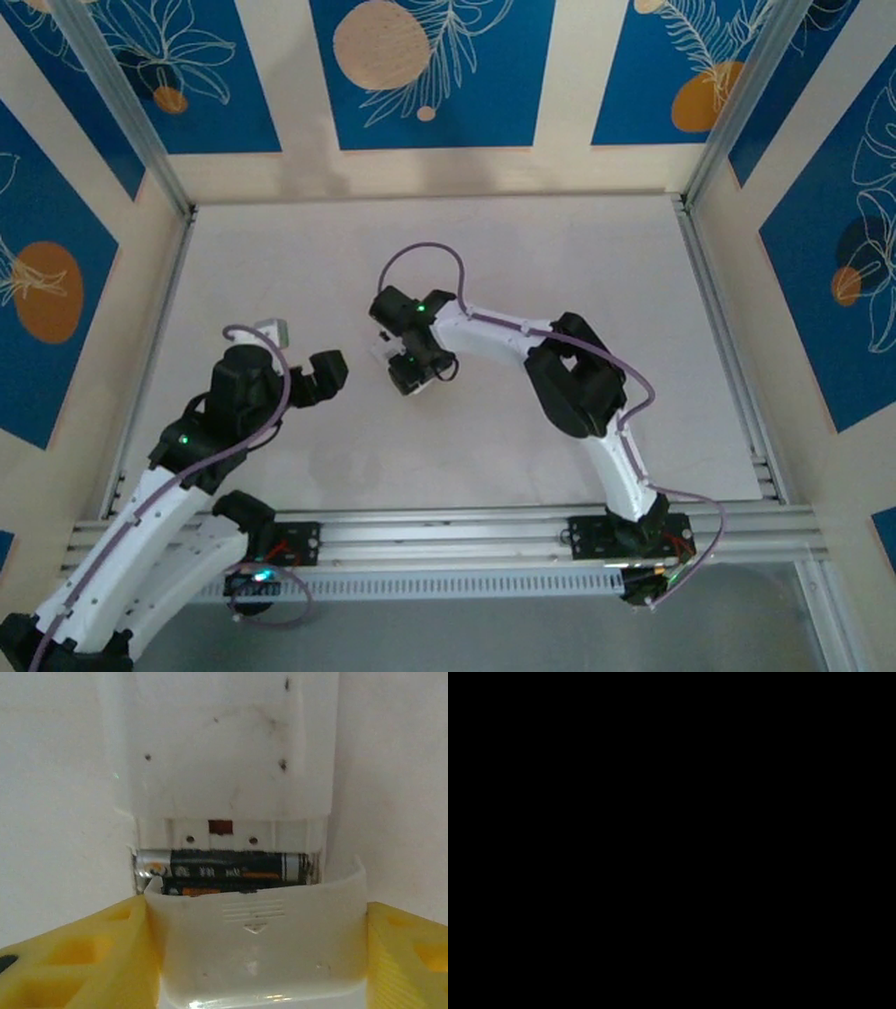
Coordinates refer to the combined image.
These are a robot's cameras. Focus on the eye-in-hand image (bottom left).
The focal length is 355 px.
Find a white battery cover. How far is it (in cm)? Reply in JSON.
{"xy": [258, 959], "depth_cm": 8.1}
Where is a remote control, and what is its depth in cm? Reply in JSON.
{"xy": [234, 712], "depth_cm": 7.3}
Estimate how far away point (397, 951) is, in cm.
6.6
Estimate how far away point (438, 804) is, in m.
0.096
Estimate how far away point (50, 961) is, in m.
0.064
